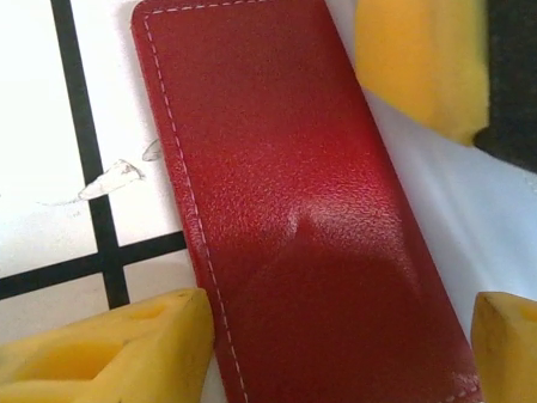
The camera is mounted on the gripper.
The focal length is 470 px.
For the TCP to aim directly at the red cover @ (340,333), the required in-plane correction is 0.0 centimeters to the left and 0.8 centimeters down.
The camera is separated from the red cover @ (340,333) by 9.9 centimeters.
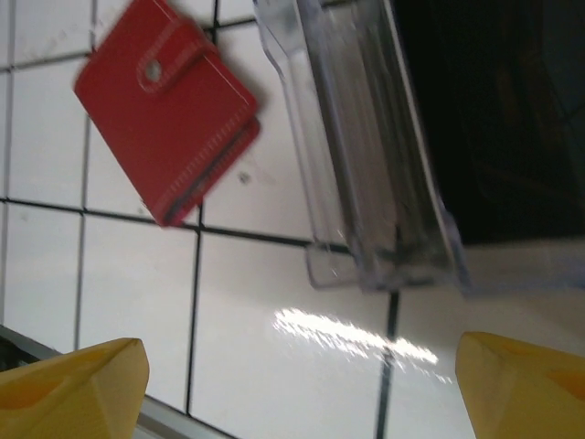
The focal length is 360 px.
For the TCP to aim directly at the red wallet, the required in-plane correction is 6.2 centimeters to the left and 4.5 centimeters up.
The camera is separated from the red wallet by 17.2 centimeters.
